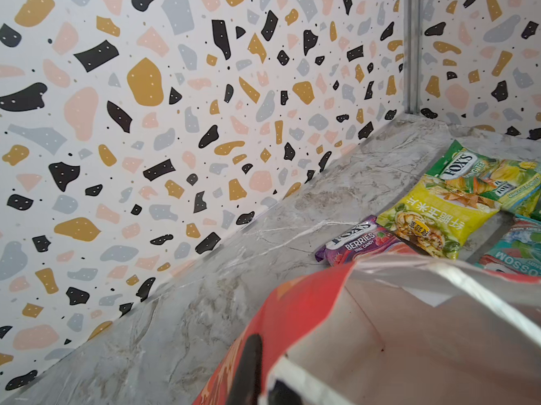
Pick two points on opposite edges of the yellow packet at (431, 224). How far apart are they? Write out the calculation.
Actual span ≈ 11.4 cm
Edge pixels: (419, 246), (453, 188)
Apparent span = √((453 - 419)² + (246 - 188)²) = 67 px
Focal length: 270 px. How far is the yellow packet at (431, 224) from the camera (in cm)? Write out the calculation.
Depth = focal length · actual span / apparent span = 270 · 11.4 / 67 = 45.9 cm
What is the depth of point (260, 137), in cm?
58.5
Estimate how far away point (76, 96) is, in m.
0.40
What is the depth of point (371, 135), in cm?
75.0
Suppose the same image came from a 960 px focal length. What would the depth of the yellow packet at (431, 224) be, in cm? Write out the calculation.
Depth = focal length · actual span / apparent span = 960 · 11.4 / 67 = 163.3 cm
